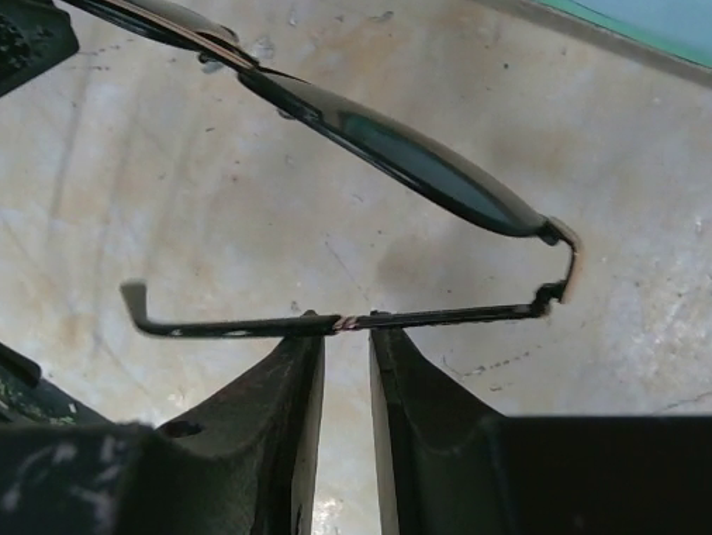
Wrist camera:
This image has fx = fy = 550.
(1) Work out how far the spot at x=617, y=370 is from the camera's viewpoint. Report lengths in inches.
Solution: 6.6 in
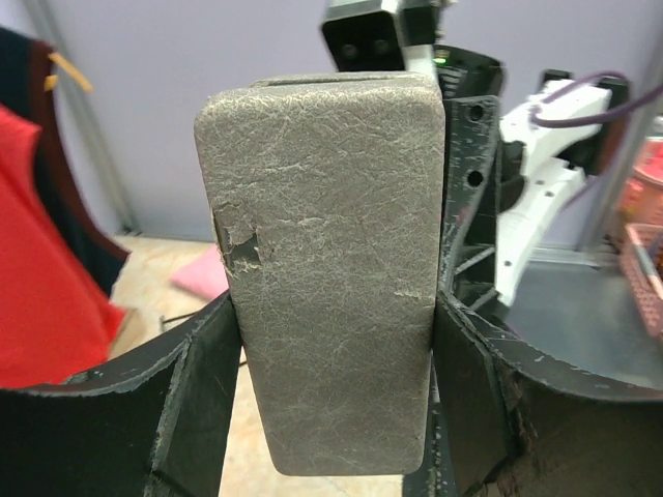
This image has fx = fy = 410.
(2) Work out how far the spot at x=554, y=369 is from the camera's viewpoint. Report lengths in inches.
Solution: 3.1 in
